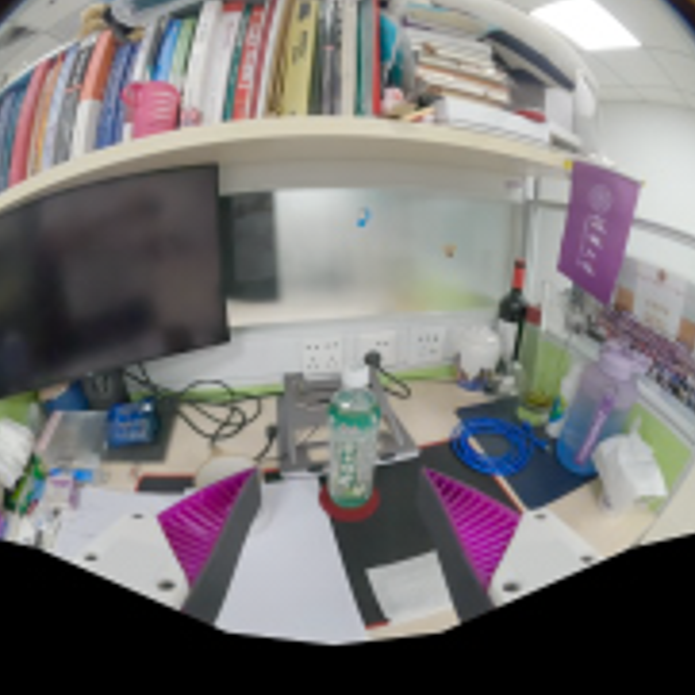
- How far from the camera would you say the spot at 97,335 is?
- About 0.45 m
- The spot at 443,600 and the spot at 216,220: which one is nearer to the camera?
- The spot at 443,600
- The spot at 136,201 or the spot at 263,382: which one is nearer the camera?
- The spot at 136,201
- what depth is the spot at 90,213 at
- About 0.37 m
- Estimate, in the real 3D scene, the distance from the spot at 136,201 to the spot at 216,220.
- About 0.14 m
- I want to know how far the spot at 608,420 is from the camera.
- About 0.38 m
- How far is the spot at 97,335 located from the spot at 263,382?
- About 0.35 m
